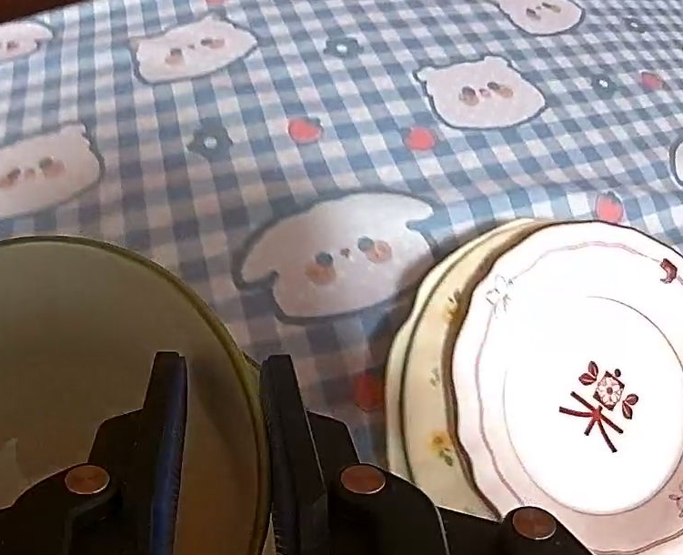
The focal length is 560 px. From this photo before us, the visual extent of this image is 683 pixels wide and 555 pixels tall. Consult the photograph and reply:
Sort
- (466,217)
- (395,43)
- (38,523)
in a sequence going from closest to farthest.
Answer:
(38,523), (466,217), (395,43)

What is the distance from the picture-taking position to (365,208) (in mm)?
336

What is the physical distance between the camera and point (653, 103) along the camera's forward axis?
0.427m

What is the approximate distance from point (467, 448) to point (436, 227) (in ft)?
0.493

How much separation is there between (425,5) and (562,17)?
0.145 metres

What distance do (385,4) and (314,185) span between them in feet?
0.745

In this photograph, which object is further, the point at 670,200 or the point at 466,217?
the point at 670,200

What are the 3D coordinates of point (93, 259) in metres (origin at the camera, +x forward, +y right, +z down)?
(0.119, -0.056, -0.004)

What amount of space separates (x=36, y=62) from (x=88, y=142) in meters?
0.123

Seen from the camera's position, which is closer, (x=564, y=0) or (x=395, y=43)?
(x=395, y=43)

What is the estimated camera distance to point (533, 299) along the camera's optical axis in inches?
10.62

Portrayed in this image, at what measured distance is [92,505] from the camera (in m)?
0.068

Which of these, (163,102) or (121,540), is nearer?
(121,540)

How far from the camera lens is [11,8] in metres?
0.414

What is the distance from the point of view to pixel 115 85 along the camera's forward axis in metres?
0.382

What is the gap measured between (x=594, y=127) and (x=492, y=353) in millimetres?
249

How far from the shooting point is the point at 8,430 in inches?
4.94

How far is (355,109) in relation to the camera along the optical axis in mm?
385

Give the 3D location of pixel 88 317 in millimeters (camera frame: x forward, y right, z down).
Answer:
(121, -58, 10)

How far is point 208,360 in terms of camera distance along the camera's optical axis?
10.8 cm

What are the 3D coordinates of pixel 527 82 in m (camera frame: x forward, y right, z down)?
(0.421, 0.158, -0.152)

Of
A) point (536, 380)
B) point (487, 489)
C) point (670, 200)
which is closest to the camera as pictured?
point (487, 489)

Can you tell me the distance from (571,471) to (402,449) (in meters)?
0.088
